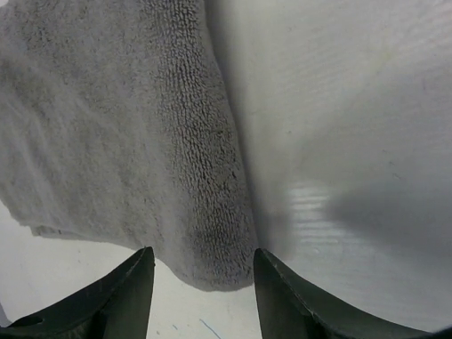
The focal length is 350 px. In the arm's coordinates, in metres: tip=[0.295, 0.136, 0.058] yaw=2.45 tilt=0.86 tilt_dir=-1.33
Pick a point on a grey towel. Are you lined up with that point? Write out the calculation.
Grey towel: at (87, 100)
Spot straight below the gripper: (255, 228)
Error right in the image ~ -0.116 m
Error up in the image ~ 0.056 m
Image right, in the arm's axes = (cos(yaw), sin(yaw)) = (cos(2.45), sin(2.45)) = (-0.770, 0.638)
Image up, in the arm's axes = (-sin(yaw), cos(yaw)) = (-0.638, -0.770)
Move = error right * image right + error up * image up = -0.116 * (-0.770, 0.638) + 0.056 * (-0.638, -0.770) = (0.054, -0.117) m
Target = tip + move = (0.295, 0.136) + (0.054, -0.117) = (0.349, 0.019) m
Length of the move = sqrt(0.054**2 + (-0.117)**2) = 0.129 m
Lined up (within 0.02 m)? 0.129 >= 0.02, so no
